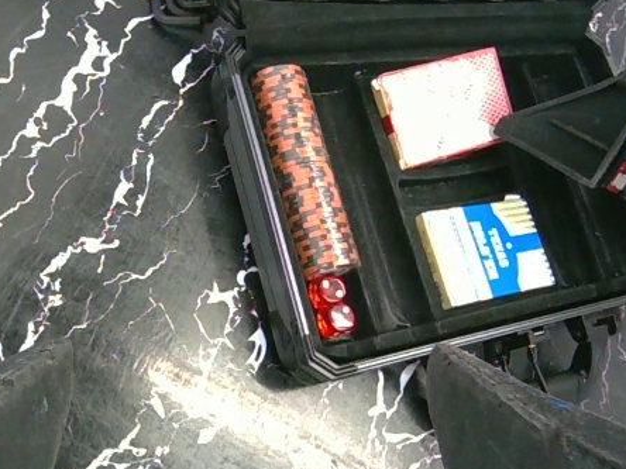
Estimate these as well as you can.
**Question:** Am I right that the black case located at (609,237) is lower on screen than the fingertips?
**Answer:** No.

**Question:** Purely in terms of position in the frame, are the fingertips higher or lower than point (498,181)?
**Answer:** Lower.

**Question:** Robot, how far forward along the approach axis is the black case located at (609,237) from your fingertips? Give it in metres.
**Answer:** 0.243 m.

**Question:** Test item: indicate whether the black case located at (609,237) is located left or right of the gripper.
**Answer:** Right.

